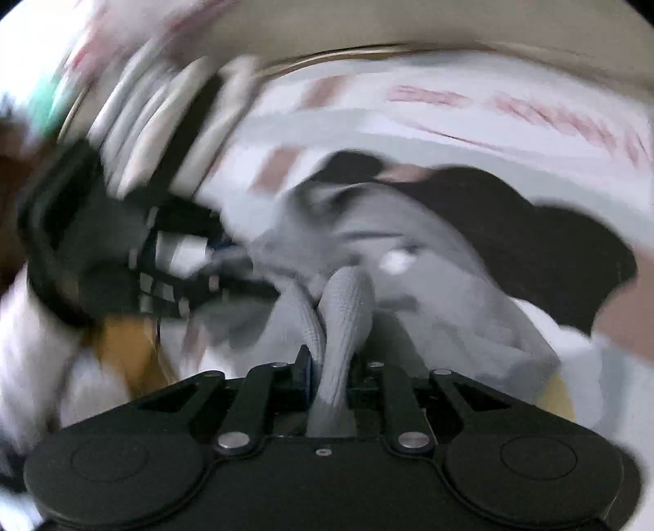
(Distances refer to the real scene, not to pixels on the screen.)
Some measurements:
Q1. From pixel (404, 128), how far is pixel (255, 158)? Tell me briefly.
A1. Best guess: 26.1 centimetres.

Q2. How much further away from here is pixel (255, 158) than pixel (546, 346)? Tell me briefly.
A2. It's 29.9 centimetres deeper.

Q3. How far is pixel (404, 128) from where the picture was taken? Tell me briefly.
A3. Roughly 29.3 centimetres.

Q4. From where this photo was taken, how far away is pixel (253, 436)? Tell me briefly.
A4. It's 5.6 centimetres away.

Q5. Please tell me the depth of pixel (421, 147) as seen from the camera. Tell me briefly.
A5. Around 27.3 centimetres.

